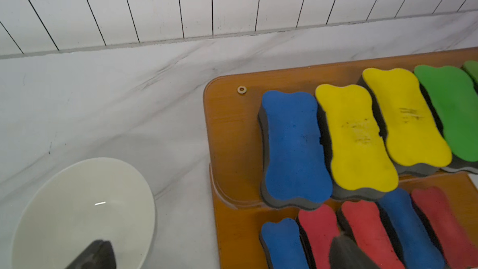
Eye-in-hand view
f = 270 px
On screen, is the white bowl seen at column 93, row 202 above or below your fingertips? above
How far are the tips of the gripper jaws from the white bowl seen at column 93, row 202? ~23.6 centimetres
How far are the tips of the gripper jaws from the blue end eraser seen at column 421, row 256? ~25.0 centimetres
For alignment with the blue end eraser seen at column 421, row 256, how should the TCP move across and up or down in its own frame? 18.5 centimetres to the right / 14.1 centimetres down
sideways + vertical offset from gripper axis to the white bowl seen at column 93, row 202 12.6 centimetres to the left / 13.6 centimetres down
